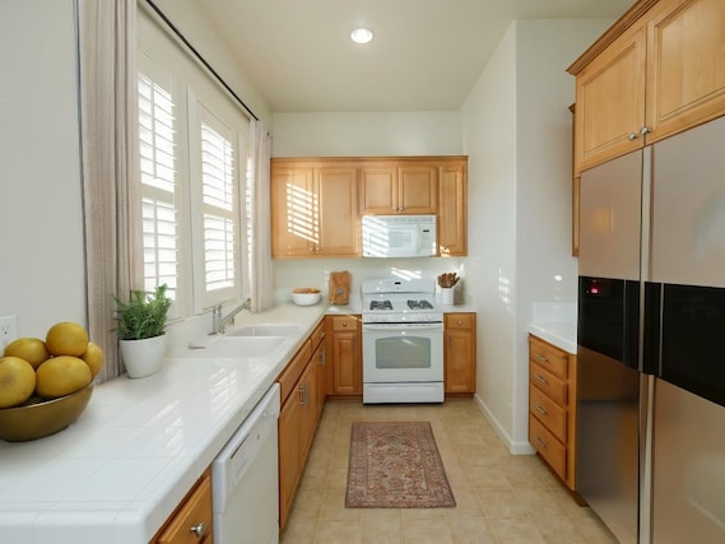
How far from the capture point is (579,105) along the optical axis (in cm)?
181

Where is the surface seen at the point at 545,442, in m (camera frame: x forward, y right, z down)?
(2.16, 1.12, 1.04)

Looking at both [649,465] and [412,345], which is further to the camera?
[412,345]

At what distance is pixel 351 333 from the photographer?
133 inches

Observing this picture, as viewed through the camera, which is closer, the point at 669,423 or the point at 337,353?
the point at 669,423

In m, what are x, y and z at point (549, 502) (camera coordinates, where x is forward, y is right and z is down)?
(1.96, 1.04, 1.27)

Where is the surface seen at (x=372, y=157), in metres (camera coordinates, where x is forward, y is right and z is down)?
(3.54, 0.11, -1.12)

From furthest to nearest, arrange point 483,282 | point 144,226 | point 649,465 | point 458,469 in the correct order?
point 483,282 → point 458,469 → point 144,226 → point 649,465

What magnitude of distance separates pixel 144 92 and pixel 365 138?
241 centimetres

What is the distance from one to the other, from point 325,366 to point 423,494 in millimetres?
1502

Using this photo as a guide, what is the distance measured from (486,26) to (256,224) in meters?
2.24

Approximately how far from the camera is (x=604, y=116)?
1.60m

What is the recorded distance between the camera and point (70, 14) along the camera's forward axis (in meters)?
1.27

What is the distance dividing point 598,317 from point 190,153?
230 cm

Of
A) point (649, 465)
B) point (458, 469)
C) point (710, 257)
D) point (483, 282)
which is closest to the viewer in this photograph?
point (710, 257)

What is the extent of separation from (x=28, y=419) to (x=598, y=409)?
2.05 metres

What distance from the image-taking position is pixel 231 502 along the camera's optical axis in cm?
108

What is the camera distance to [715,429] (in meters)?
1.07

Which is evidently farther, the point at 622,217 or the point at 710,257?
the point at 622,217

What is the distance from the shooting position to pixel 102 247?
1.37 metres

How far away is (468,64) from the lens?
2866 mm

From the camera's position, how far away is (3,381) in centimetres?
87

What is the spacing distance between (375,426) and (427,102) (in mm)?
3034
